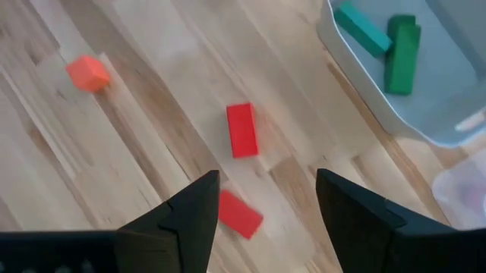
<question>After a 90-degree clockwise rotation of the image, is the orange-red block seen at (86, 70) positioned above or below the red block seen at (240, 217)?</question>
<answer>above</answer>
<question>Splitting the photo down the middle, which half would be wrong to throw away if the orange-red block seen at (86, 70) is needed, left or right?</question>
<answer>left</answer>
